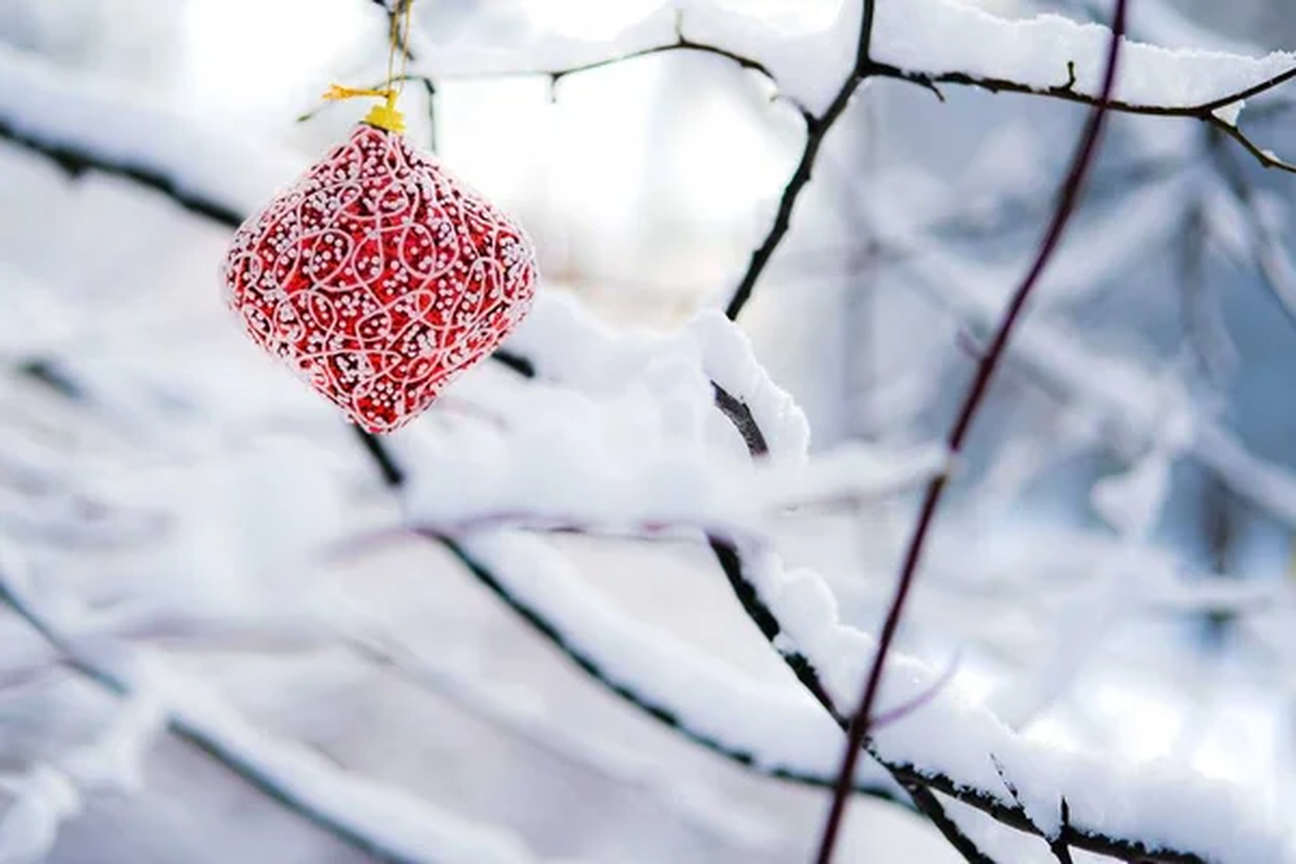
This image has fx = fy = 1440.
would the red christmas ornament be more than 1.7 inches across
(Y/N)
Y
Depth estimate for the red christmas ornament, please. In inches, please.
14.4 inches
